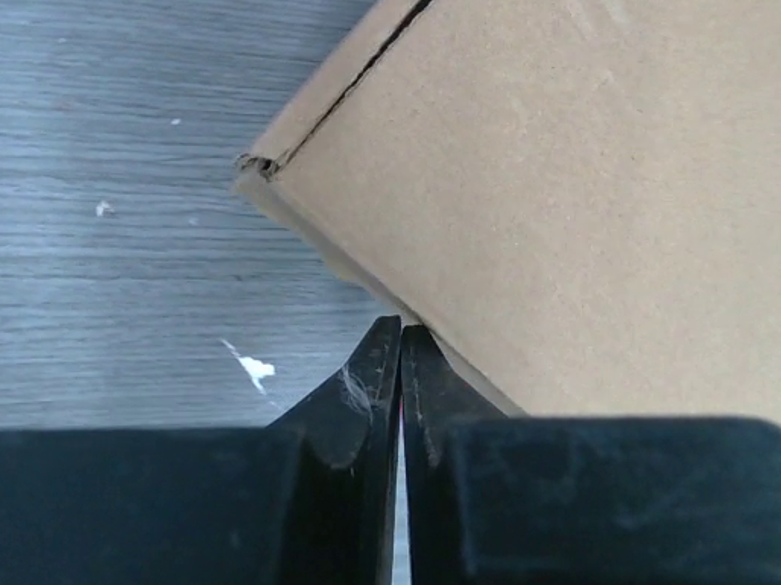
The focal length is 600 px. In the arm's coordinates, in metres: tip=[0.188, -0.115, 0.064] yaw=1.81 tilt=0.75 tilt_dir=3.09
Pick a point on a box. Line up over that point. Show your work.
Box: pixel (596, 145)
Spot straight below the gripper: (360, 285)
Gap right in the image: about 0.072 m
Gap up in the image: about 0.046 m
Image right, in the arm's axes = (cos(yaw), sin(yaw)) = (cos(1.81), sin(1.81)) = (-0.237, 0.972)
Image up, in the arm's axes = (-sin(yaw), cos(yaw)) = (-0.972, -0.237)
Move = gap right * image right + gap up * image up = 0.072 * (-0.237, 0.972) + 0.046 * (-0.972, -0.237) = (-0.062, 0.059) m
Goal = tip + move = (0.188, -0.115) + (-0.062, 0.059) = (0.126, -0.056) m
Length of the move = sqrt((-0.062)^2 + 0.059^2) = 0.086 m
Already lined up (within 0.02 m)? 0.086 >= 0.02, so no
